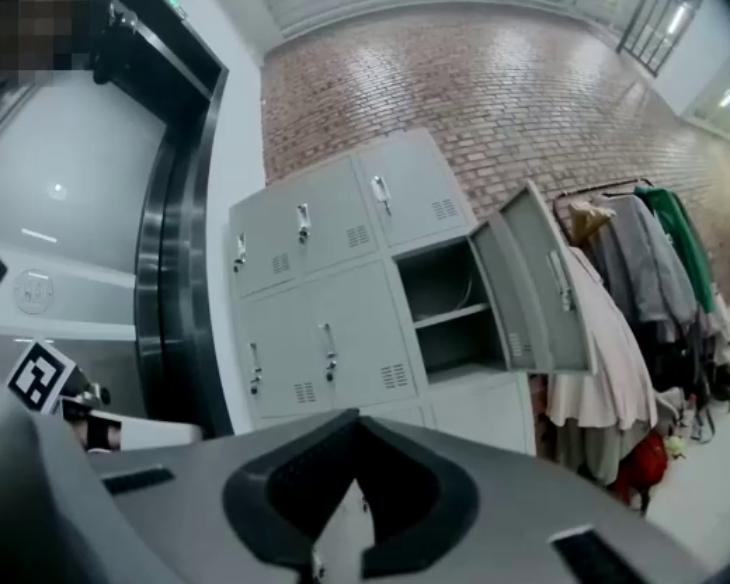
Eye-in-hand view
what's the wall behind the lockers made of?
Brick
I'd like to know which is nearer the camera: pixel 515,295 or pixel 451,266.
Pixel 515,295.
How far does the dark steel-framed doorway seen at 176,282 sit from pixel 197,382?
Approx. 34.9 centimeters.
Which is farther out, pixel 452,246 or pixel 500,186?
Pixel 500,186.
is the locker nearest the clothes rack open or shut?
Its door is swung open.
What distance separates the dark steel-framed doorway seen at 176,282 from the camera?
Approx. 58.3 centimeters.
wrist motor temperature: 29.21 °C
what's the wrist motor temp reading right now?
29.21 °C
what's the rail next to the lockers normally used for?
Hanging up clothes
